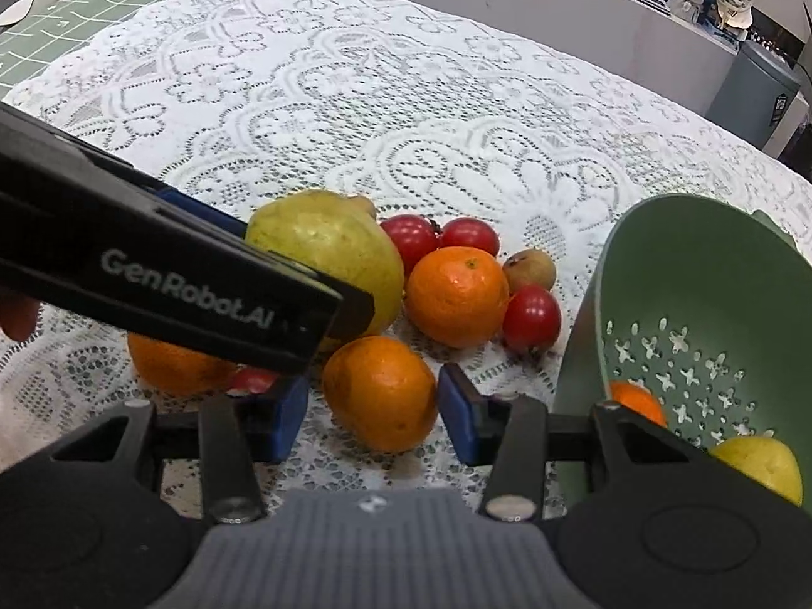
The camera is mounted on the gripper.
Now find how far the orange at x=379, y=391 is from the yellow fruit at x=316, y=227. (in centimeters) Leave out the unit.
6.4
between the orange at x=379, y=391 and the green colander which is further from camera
green colander
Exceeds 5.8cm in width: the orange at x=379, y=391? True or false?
False
